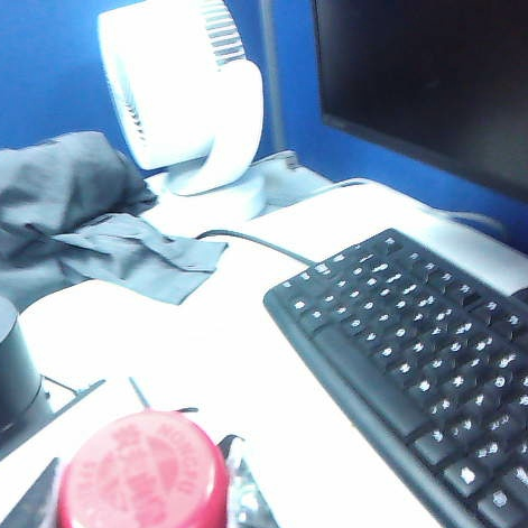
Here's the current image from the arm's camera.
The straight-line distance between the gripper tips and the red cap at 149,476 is 6mm.
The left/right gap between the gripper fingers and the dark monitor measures 162mm to the right.
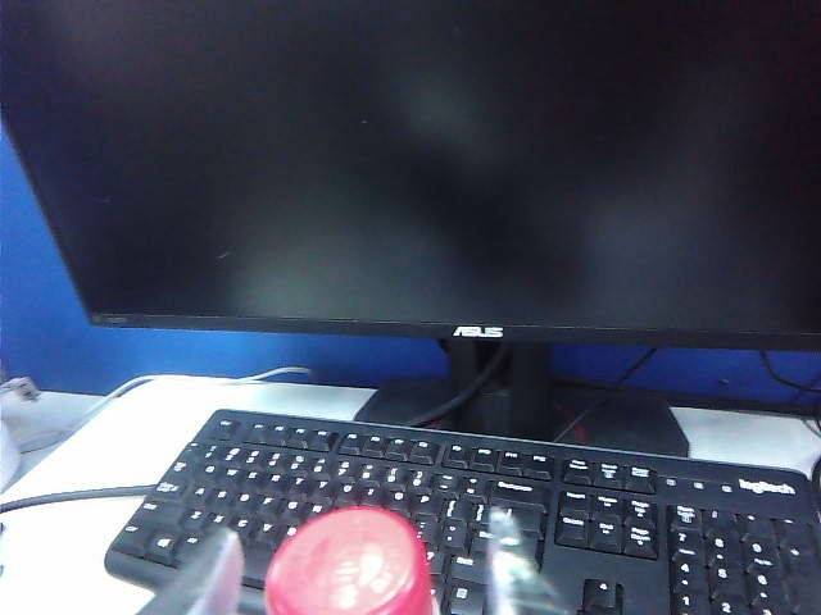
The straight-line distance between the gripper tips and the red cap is 20mm.
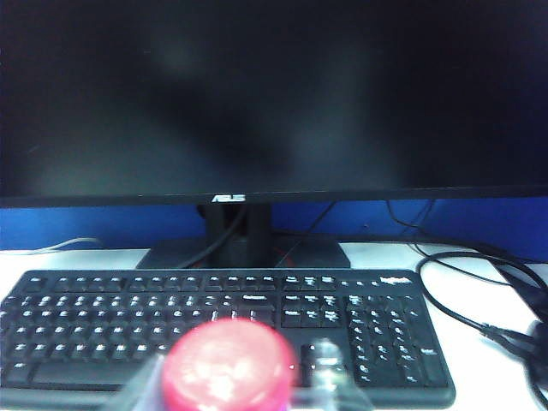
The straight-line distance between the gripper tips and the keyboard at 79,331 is 342mm.
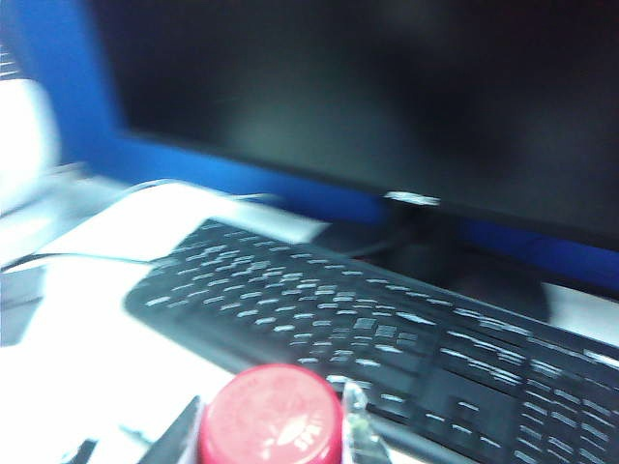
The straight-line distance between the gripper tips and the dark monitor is 246mm.
